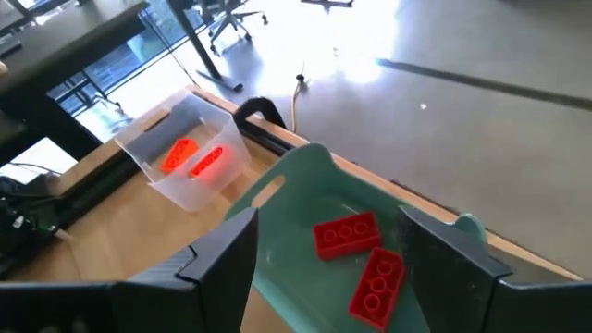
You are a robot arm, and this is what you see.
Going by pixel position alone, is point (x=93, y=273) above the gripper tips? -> no
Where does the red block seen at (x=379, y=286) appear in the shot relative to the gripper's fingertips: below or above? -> below
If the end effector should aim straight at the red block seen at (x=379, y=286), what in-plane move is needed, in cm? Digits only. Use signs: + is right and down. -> (6, 14)
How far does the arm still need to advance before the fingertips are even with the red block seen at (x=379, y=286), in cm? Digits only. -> 12
